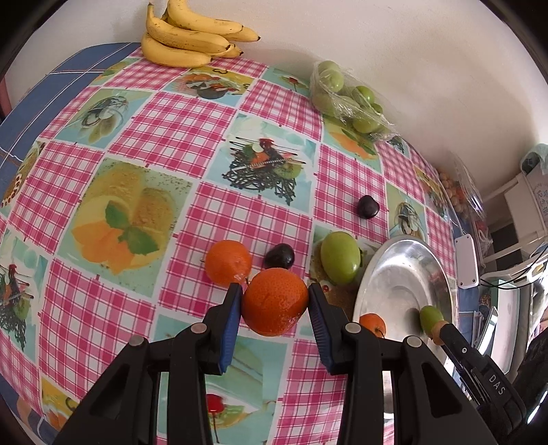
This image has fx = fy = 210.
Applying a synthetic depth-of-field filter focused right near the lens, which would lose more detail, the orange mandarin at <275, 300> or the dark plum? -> the dark plum
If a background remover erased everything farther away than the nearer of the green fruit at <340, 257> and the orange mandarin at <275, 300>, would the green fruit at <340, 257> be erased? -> yes
